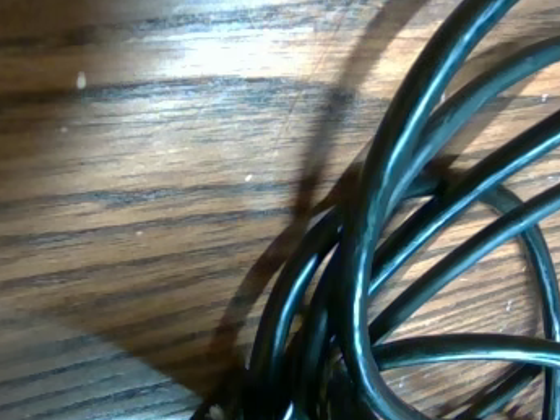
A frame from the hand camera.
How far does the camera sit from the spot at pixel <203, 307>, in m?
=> The spot at pixel <203, 307> sits about 0.084 m away.
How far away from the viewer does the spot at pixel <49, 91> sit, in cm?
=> Its depth is about 6.1 cm.
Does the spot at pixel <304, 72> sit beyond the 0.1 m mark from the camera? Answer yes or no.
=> No
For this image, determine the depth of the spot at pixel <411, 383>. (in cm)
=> Estimated at 12.0 cm.
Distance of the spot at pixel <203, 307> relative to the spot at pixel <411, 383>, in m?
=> I'd say 0.060 m.
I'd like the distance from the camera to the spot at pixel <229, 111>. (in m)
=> Roughly 0.071 m.
